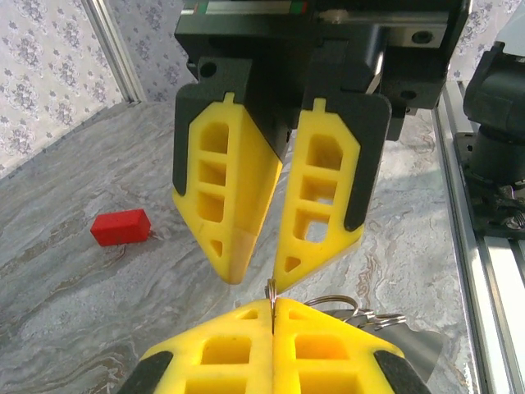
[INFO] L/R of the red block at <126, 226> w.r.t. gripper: left
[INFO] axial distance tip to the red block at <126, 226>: 0.26 metres
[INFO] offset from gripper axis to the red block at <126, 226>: 0.17 metres left, 0.12 metres down
